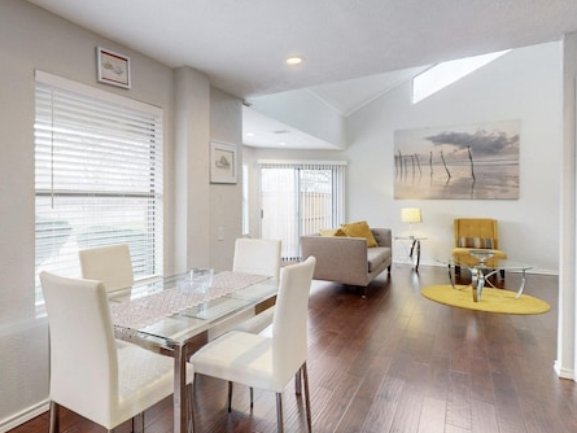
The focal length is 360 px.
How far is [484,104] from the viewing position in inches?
262

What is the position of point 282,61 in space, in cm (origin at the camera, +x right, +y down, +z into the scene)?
(-7, -128, 293)

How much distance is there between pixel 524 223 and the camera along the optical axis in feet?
21.4

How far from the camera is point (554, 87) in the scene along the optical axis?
6.24 metres

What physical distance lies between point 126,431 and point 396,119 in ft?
22.5

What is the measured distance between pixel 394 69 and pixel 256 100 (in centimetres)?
174

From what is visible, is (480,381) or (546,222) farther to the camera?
(546,222)

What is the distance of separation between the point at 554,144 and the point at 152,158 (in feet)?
20.9

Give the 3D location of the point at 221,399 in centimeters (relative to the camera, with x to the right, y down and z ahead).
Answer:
(-43, 114, 225)

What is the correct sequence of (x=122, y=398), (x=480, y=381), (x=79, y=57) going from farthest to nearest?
(x=480, y=381), (x=79, y=57), (x=122, y=398)

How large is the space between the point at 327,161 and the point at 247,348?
20.1 feet

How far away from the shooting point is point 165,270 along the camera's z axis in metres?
3.00

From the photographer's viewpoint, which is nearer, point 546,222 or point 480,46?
point 480,46

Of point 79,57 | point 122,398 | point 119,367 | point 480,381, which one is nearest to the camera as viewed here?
point 122,398

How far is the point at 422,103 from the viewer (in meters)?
7.08

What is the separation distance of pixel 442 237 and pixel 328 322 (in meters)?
4.04

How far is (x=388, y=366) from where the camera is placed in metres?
2.85

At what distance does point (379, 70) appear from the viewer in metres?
3.29

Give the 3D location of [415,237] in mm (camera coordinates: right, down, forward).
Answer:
(2275, 375, 6970)

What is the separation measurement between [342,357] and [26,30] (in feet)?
10.2

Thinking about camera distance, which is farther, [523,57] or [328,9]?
[523,57]

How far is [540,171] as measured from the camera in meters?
6.41

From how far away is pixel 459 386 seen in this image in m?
2.59
